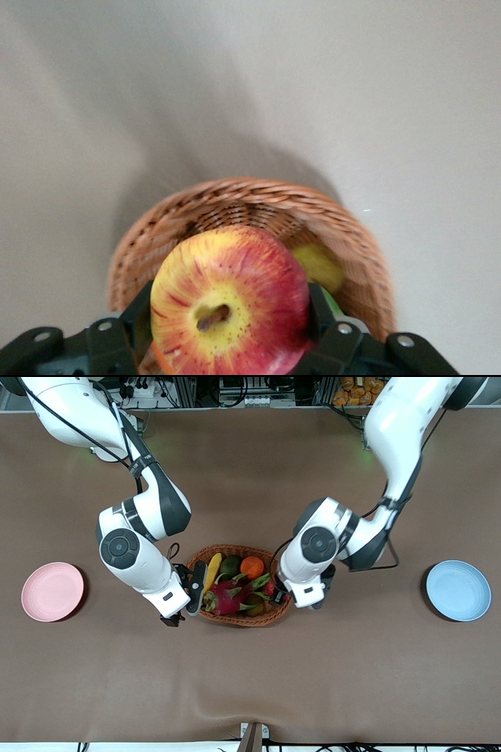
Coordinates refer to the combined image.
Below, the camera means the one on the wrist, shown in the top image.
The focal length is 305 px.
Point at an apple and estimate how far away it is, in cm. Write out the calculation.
Pixel: (228, 301)
Edge pixels: (150, 300), (309, 300)
Size in the image = 309 - 150 = 159 px
Real size ≈ 6.5 cm
Depth = focal length · real size / size in the image = 305 · 6.5 / 159 = 12.5 cm
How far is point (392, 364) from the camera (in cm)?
10.0
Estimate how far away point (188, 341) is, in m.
0.115
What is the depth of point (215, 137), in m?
0.274
